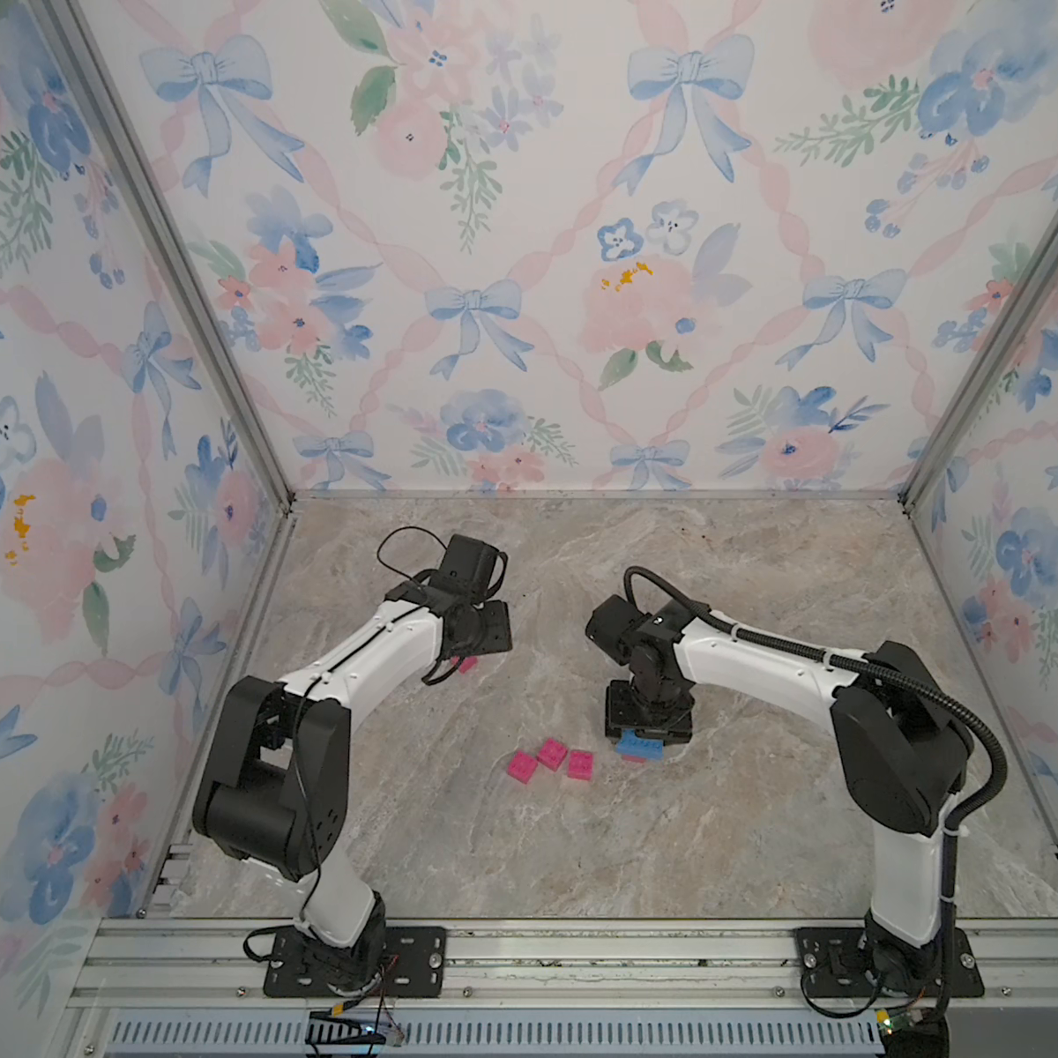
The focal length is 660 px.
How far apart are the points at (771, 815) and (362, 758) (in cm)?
55.7
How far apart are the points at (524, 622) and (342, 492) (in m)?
0.47
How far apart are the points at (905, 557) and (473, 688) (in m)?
0.77
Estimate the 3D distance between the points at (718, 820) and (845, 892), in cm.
16.7
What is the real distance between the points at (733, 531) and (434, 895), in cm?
75.8
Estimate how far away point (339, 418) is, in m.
1.13
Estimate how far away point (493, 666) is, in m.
1.00
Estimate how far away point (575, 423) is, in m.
1.14
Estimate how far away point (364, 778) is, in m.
0.90
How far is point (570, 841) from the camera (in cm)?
84.7
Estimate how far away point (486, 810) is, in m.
0.87
